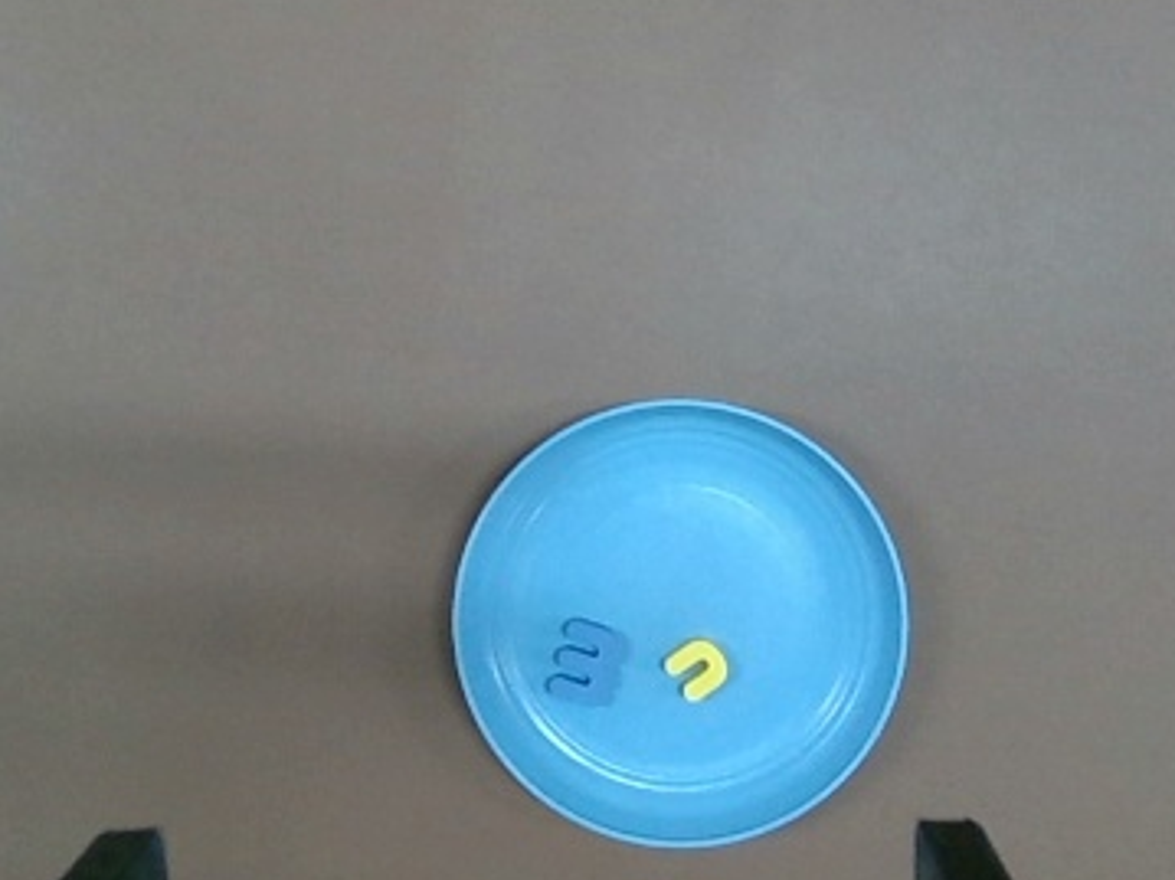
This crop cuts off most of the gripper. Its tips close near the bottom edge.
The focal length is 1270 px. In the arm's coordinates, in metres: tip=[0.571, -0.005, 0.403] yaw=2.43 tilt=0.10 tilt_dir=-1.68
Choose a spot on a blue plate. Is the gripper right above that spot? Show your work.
Blue plate: pixel (787, 544)
Going straight down, the gripper lands at: (646, 482)
Offset right in the image ≈ 0.061 m
Offset up in the image ≈ -0.028 m
Image right, in the arm's axes = (cos(yaw), sin(yaw)) = (cos(2.43), sin(2.43)) = (-0.757, 0.653)
Image up, in the arm's axes = (-sin(yaw), cos(yaw)) = (-0.653, -0.757)
Move = offset right × image right + offset up × image up = 0.061 × (-0.757, 0.653) + (-0.028) × (-0.653, -0.757) = (-0.028, 0.061) m
Goal = tip + move = (0.571, -0.005) + (-0.028, 0.061) = (0.543, 0.056) m
Distance to move = √((-0.028)² + 0.061²) = 0.067 m
Lined up (within 0.02 m)? 0.067 ≥ 0.02, so no
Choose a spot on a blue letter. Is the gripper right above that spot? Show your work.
Blue letter: pixel (587, 662)
Going straight down, the gripper lands at: (646, 482)
Offset right in the image ≈ -0.027 m
Offset up in the image ≈ -0.080 m
Image right, in the arm's axes = (cos(yaw), sin(yaw)) = (cos(2.43), sin(2.43)) = (-0.757, 0.653)
Image up, in the arm's axes = (-sin(yaw), cos(yaw)) = (-0.653, -0.757)
Move = offset right × image right + offset up × image up = -0.027 × (-0.757, 0.653) + (-0.080) × (-0.653, -0.757) = (0.073, 0.043) m
Goal = tip + move = (0.571, -0.005) + (0.073, 0.043) = (0.644, 0.038) m
Distance to move = √(0.073² + 0.043²) = 0.085 m
Lined up (within 0.02 m)? 0.085 ≥ 0.02, so no
